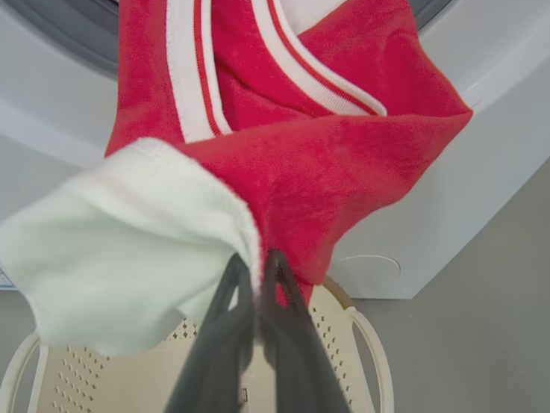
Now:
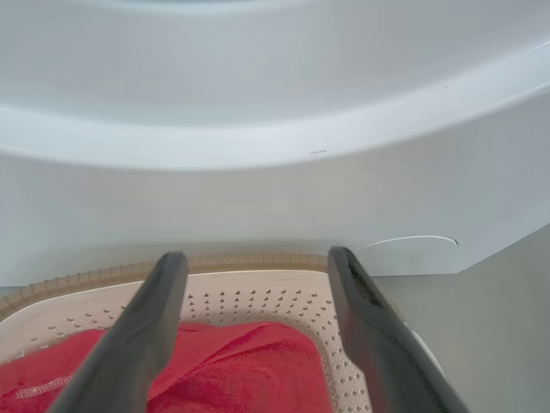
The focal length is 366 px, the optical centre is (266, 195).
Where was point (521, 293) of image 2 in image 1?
[465, 326]
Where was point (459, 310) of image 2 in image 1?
[413, 336]
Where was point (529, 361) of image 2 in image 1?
[471, 380]
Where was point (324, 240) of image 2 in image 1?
hidden
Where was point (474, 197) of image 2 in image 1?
[399, 231]
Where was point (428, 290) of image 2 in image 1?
[388, 319]
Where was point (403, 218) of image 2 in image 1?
[353, 246]
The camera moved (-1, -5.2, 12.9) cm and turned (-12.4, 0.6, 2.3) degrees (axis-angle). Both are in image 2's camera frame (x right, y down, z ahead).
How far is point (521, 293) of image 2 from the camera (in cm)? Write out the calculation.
Match in image 1: (465, 326)
Lens distortion: too large to triangulate
Estimated depth ≈ 40.9 cm
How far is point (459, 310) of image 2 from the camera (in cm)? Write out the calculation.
Match in image 1: (413, 336)
Lens distortion: small
Without the rotation = (413, 336) rotated by (12.4, -0.6, -2.3) degrees = (404, 245)
Shift in y = 245 − 310 = -65 px
Pixels from centre = 245 − 195 = 50 px
Depth = (focal length × move down − pixels from centre × move ahead) ÷ shift = (366 × (-5.2) − 50 × 12.9) ÷ (-65) = (-1903.2 − 645) ÷ (-65) = -2548.2 ÷ (-65) = 39.2 cm
